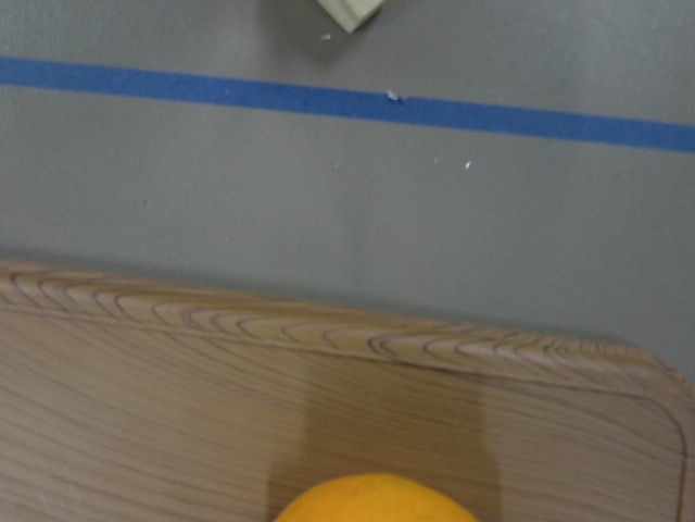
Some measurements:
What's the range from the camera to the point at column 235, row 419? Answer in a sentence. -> The depth of the point at column 235, row 419 is 15.5 centimetres.
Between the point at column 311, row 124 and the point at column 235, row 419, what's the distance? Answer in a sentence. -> The real-world distance between the point at column 311, row 124 and the point at column 235, row 419 is approximately 10.0 centimetres.
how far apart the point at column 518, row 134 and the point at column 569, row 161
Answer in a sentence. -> The distance of the point at column 518, row 134 from the point at column 569, row 161 is about 2.0 centimetres.
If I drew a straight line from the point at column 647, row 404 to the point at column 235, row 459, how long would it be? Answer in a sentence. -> The vector from the point at column 647, row 404 to the point at column 235, row 459 has a length of 13.1 centimetres.
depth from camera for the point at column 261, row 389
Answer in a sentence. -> The camera's distance to the point at column 261, row 389 comes out to 15.6 centimetres.
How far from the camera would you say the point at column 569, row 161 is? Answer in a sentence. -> The z-distance from the camera to the point at column 569, row 161 is 17.5 centimetres.
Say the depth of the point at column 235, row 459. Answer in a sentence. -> The depth of the point at column 235, row 459 is 15.5 centimetres.
